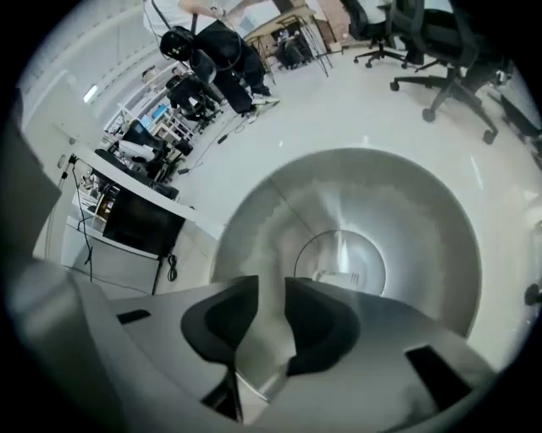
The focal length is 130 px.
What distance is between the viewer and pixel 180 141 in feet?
5.773

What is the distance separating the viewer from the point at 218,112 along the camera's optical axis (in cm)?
222.2

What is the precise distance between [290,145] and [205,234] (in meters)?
0.666

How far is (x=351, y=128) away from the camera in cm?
46.2

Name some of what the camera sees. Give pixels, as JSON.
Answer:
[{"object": "paper cup", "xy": [336, 275]}]

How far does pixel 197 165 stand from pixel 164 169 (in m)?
1.479

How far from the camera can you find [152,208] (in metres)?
0.646

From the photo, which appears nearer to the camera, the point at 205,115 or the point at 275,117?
the point at 275,117

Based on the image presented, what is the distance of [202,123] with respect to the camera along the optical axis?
2.265m

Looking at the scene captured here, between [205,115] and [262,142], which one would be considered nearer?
[262,142]

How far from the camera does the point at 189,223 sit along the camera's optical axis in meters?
0.806

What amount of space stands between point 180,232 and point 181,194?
1.761 feet

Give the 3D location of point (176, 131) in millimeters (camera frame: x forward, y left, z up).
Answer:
(2422, 2349, 2014)

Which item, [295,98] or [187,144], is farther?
[187,144]

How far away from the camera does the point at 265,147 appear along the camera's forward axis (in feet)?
2.357

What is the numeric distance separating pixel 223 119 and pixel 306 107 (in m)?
1.683

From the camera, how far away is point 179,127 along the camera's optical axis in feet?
7.723

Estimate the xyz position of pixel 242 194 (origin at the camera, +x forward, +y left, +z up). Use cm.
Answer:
(63.0, 14.2, 8.7)
